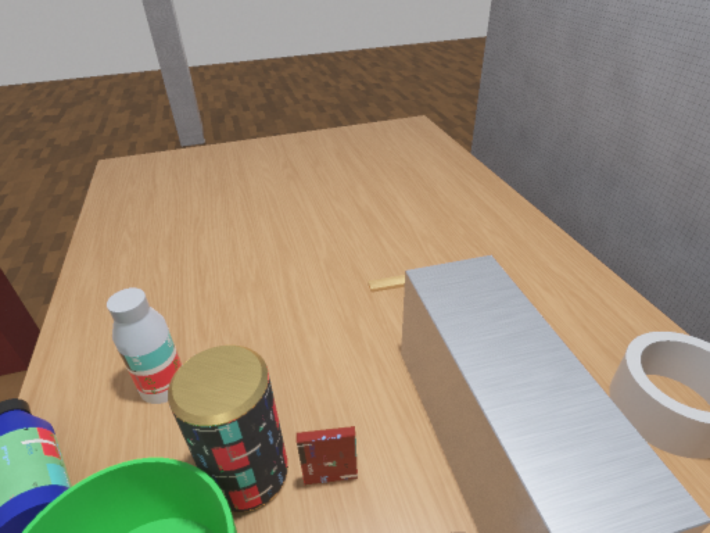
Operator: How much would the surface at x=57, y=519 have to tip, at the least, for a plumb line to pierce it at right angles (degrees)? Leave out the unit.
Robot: 88
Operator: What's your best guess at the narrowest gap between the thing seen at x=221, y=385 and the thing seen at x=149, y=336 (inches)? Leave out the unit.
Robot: 3.2
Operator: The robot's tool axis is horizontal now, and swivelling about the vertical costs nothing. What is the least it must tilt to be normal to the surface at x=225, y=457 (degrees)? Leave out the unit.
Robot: 0
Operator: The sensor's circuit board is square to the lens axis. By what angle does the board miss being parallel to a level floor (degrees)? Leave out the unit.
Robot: 52
